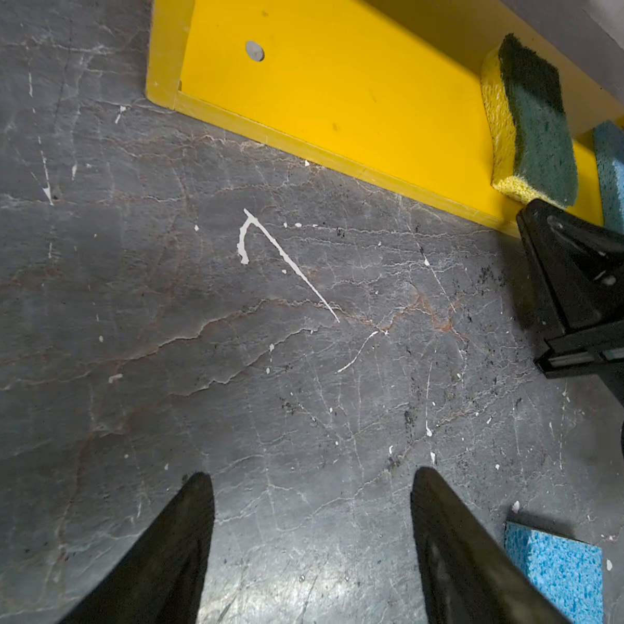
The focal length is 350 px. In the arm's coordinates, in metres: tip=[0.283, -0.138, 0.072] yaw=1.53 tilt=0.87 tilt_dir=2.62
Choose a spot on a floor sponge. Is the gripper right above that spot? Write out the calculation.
Floor sponge: pixel (557, 573)
Where the gripper would land: (244, 464)
Offset right in the picture ≈ 0.185 m
Offset up in the picture ≈ -0.067 m
Picture right, in the arm's axes = (cos(yaw), sin(yaw)) = (cos(1.53), sin(1.53)) = (0.041, 0.999)
Picture up, in the arm's axes = (-sin(yaw), cos(yaw)) = (-0.999, 0.041)
Move = offset right * picture right + offset up * picture up = 0.185 * (0.041, 0.999) + (-0.067) * (-0.999, 0.041) = (0.075, 0.182) m
Target = tip + move = (0.283, -0.138) + (0.075, 0.182) = (0.358, 0.044) m
Length of the move = sqrt(0.075^2 + 0.182^2) = 0.197 m
Lined up (within 0.02 m)? 0.197 >= 0.02, so no
